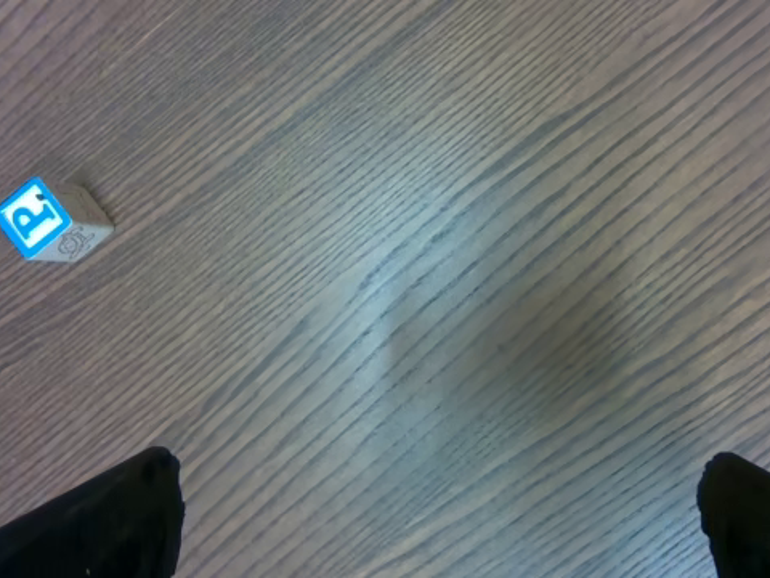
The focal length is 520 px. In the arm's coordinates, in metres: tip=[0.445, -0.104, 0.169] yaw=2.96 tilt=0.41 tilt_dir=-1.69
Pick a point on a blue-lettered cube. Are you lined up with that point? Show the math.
Blue-lettered cube: at (52, 219)
Spot straight below the gripper: (463, 348)
Error right in the image ≈ -0.199 m
Error up in the image ≈ 0.063 m
Image right, in the arm's axes = (cos(yaw), sin(yaw)) = (cos(2.96), sin(2.96)) = (-0.984, 0.181)
Image up, in the arm's axes = (-sin(yaw), cos(yaw)) = (-0.181, -0.984)
Move = error right × image right + error up × image up = -0.199 × (-0.984, 0.181) + 0.063 × (-0.181, -0.984) = (0.184, -0.098) m
New position = tip + move = (0.445, -0.104) + (0.184, -0.098) = (0.629, -0.202) m
Length of the move = √(0.184² + (-0.098)²) = 0.208 m
Lined up (within 0.02 m)? 0.208 ≥ 0.02, so no
